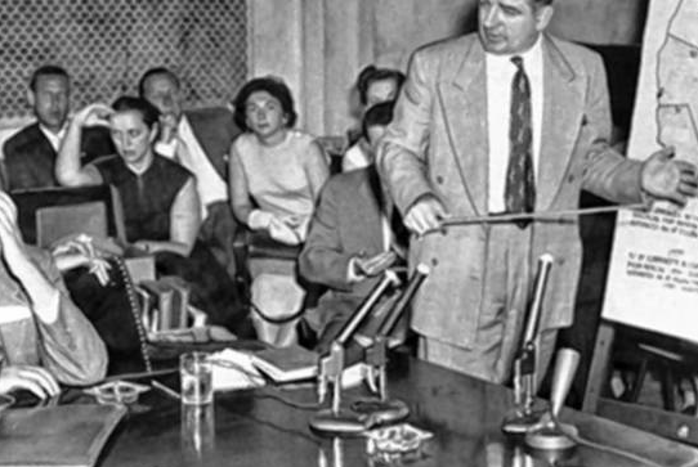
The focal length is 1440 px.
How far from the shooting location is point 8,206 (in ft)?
11.4

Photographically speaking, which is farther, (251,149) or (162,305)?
(251,149)

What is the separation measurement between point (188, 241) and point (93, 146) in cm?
84

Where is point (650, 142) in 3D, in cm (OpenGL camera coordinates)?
(93, 28, -440)

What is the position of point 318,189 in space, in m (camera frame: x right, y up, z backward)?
(-0.14, 0.20, -6.62)

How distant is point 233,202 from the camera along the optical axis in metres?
6.65

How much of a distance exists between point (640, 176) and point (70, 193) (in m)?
2.09

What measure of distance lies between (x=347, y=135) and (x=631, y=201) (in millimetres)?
3935

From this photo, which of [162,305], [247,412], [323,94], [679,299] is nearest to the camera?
[247,412]

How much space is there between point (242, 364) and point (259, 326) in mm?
2659

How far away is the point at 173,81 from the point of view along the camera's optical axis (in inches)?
289

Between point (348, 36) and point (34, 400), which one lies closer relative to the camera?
point (34, 400)

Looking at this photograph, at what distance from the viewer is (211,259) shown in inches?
244

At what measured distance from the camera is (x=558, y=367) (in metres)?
3.08

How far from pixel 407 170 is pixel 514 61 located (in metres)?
0.47

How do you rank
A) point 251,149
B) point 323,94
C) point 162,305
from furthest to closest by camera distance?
1. point 323,94
2. point 251,149
3. point 162,305

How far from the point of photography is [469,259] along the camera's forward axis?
4293 mm

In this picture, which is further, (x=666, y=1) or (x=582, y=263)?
(x=582, y=263)

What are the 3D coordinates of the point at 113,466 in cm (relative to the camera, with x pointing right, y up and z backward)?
(-46, -45, -282)

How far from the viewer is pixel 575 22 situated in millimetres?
9164

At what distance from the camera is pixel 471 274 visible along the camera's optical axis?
4.30 meters

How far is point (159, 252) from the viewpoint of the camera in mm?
6088

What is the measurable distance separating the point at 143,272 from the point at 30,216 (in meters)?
0.64
